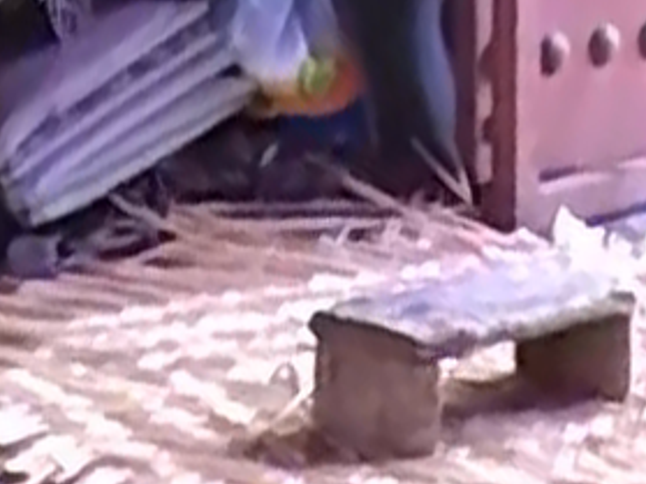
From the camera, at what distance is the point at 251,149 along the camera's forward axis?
7.234 ft

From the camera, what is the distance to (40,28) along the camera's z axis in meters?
2.03

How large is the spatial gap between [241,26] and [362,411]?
0.82m

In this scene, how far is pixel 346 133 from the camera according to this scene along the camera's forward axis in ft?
7.27

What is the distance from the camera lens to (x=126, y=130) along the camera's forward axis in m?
2.09

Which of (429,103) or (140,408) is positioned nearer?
(140,408)

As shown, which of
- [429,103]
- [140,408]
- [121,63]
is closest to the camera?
[140,408]

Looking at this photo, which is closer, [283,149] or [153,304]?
[153,304]

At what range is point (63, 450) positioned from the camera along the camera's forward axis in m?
1.45

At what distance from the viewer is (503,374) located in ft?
5.78

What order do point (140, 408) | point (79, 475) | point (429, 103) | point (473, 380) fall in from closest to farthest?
point (79, 475)
point (140, 408)
point (473, 380)
point (429, 103)

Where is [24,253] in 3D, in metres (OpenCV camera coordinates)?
(-0.348, 0.013, 2.022)

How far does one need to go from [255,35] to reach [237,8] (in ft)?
0.14

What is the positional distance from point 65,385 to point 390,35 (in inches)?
31.26

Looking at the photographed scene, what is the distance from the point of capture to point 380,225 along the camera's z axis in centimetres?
206.9

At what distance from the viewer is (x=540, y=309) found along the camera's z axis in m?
1.48

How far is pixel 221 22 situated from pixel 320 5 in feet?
0.41

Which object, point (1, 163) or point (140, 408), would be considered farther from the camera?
point (1, 163)

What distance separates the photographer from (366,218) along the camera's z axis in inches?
82.55

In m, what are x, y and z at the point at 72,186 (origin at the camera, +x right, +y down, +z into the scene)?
(-0.291, -0.065, 2.028)

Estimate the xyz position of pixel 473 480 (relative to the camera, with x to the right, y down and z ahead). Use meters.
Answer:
(0.122, 0.194, 1.440)

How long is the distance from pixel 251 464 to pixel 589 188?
3.867 feet

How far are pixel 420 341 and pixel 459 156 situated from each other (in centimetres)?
85.7
